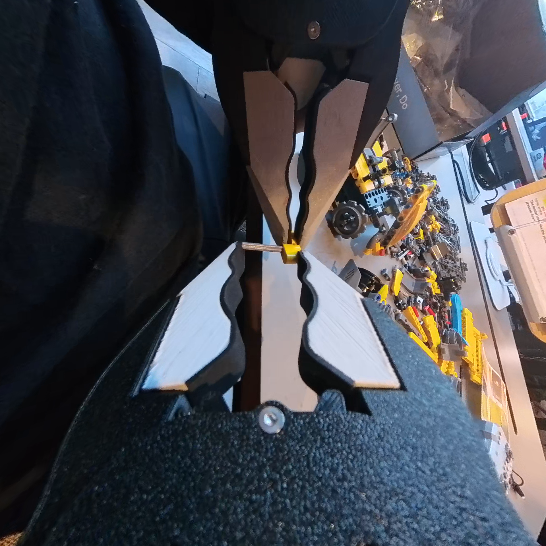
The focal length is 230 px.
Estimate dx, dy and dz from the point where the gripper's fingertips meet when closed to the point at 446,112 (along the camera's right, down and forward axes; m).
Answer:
(0.290, -0.254, 0.229)

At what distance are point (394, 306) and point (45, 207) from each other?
32.9 centimetres

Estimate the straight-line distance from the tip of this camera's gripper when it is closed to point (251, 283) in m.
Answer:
0.051

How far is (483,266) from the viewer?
55.3 cm

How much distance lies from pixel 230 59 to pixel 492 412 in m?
0.611

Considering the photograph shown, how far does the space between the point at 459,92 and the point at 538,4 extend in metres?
0.169

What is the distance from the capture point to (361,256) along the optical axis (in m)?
0.280

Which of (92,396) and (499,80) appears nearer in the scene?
(92,396)

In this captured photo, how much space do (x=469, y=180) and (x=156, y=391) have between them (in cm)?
90.2

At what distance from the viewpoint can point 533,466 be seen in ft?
1.529

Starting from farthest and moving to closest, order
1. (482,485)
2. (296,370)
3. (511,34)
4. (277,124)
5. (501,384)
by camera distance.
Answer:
(501,384)
(511,34)
(296,370)
(277,124)
(482,485)

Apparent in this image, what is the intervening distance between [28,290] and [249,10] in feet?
0.459

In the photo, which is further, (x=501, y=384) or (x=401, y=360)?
(x=501, y=384)

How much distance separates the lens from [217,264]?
0.378ft

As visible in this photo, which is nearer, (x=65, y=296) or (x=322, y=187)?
(x=65, y=296)

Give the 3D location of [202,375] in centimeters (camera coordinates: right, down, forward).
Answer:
(-2.0, 2.9, 6.5)

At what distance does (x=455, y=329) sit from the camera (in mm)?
370

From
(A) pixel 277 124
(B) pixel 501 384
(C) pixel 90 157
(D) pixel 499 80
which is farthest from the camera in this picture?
(B) pixel 501 384

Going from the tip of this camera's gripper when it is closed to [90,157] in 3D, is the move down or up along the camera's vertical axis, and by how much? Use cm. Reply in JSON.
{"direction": "up", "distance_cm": 3.2}

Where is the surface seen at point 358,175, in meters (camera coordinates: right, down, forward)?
(0.089, -0.102, 0.240)

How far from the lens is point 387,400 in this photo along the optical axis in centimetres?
5.9

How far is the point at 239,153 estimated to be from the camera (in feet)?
1.105

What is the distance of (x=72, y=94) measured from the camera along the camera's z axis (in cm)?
9.0

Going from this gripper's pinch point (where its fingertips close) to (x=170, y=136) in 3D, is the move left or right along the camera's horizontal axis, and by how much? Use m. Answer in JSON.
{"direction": "left", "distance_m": 0.061}

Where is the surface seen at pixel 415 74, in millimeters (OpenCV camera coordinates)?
(230, -321, 372)

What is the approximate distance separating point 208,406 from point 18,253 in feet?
0.269

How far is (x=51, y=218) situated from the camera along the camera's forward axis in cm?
8.3
